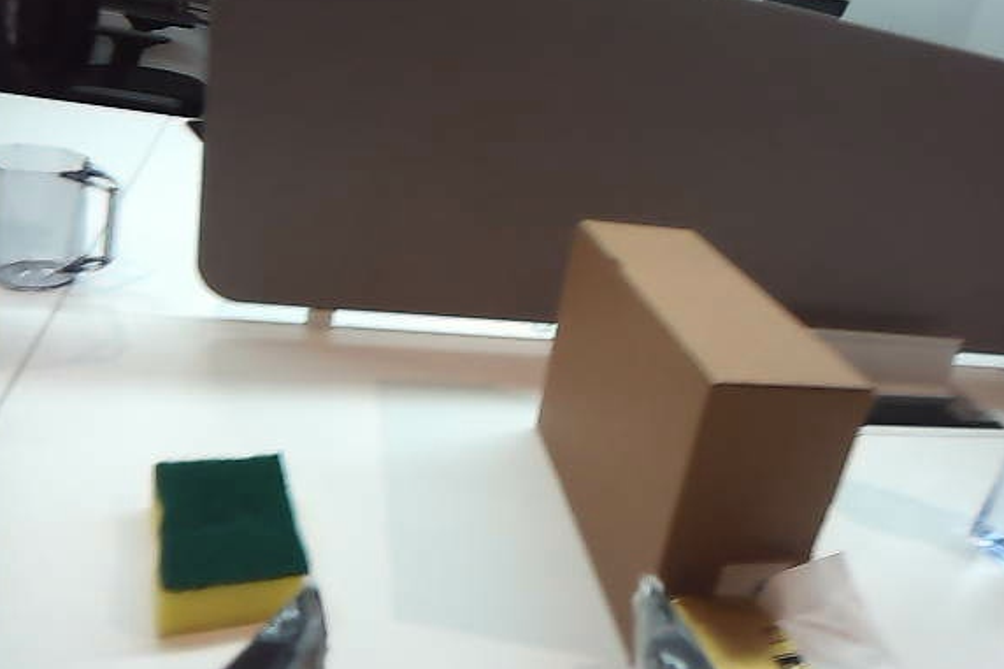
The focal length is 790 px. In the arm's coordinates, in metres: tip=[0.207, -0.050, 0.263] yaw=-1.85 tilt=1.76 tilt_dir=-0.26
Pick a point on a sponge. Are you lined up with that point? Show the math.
Sponge: at (230, 552)
Going straight down, the gripper lands: below the image
Offset right in the image ≈ -0.127 m
Offset up in the image ≈ 0.267 m
Image right, in the arm's axes = (cos(yaw), sin(yaw)) = (cos(-1.85), sin(-1.85)) = (-0.276, -0.961)
Image up, in the arm's axes = (-sin(yaw), cos(yaw)) = (0.961, -0.276)
Move = offset right · image right + offset up · image up = -0.127 · (-0.276, -0.961) + 0.267 · (0.961, -0.276) = (0.292, 0.048) m
Goal = tip + move = (0.207, -0.050) + (0.292, 0.048) = (0.499, -0.002) m
Distance to move = √(0.292² + 0.048²) = 0.296 m
Lined up (within 0.02 m)? 0.296 ≥ 0.02, so no
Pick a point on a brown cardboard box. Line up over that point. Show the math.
Brown cardboard box: at (702, 418)
Going straight down, the gripper lands: below the image
Offset right in the image ≈ 0.091 m
Offset up in the image ≈ 0.259 m
Image right, in the arm's axes = (cos(yaw), sin(yaw)) = (cos(-1.85), sin(-1.85)) = (-0.276, -0.961)
Image up, in the arm's axes = (-sin(yaw), cos(yaw)) = (0.961, -0.276)
Move = offset right · image right + offset up · image up = 0.091 · (-0.276, -0.961) + 0.259 · (0.961, -0.276) = (0.224, -0.159) m
Goal = tip + move = (0.207, -0.050) + (0.224, -0.159) = (0.431, -0.209) m
Distance to move = √(0.224² + (-0.159)²) = 0.275 m
Already lined up (within 0.02 m)? 0.275 ≥ 0.02, so no
